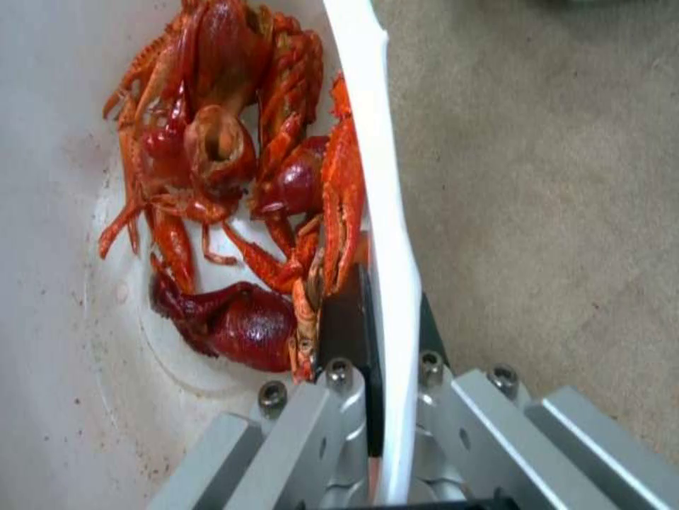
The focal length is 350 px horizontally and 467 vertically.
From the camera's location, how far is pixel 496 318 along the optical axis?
0.658 m

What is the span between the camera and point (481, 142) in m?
0.651

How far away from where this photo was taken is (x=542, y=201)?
614 mm

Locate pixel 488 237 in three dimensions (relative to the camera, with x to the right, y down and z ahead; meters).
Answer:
(0.284, -0.027, 0.654)

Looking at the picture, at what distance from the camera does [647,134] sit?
0.547 m

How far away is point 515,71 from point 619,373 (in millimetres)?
429

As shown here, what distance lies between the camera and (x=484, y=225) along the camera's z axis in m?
0.657

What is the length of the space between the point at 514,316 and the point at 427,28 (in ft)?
1.479

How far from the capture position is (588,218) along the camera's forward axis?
0.586 m

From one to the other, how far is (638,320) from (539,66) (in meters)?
0.359

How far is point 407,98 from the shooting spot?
2.316 feet

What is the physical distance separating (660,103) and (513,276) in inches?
11.57

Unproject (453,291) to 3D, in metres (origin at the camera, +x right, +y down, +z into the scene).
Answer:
(0.229, 0.052, 0.688)

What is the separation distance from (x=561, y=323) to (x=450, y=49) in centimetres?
43.2

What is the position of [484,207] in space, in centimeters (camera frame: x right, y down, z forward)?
(27.7, -7.0, 65.4)

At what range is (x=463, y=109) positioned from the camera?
2.169ft

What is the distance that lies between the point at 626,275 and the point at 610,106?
211 millimetres

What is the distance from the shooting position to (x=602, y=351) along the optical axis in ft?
1.928
